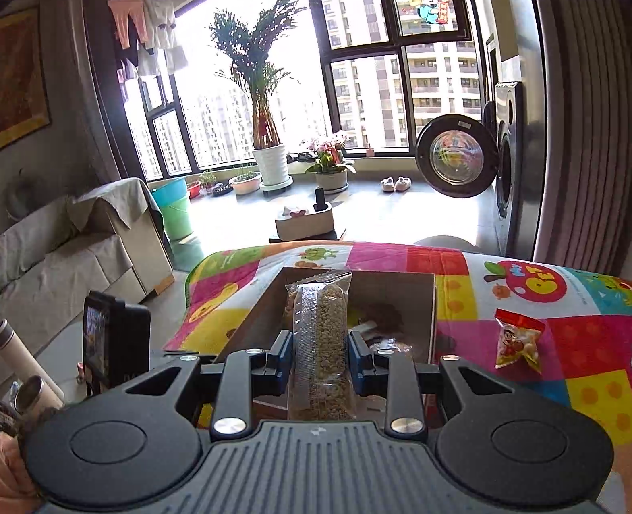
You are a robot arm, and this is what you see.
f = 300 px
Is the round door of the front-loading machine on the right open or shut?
The round door of the machine is open.
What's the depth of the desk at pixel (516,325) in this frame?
30 cm
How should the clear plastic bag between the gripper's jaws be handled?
It should be held gently but securely so that the plastic does not tear and spill its contents.
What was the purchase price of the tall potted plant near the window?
Its price cannot be determined.
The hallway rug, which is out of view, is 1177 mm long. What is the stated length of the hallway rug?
The stated length of the hallway rug is 1177 mm.
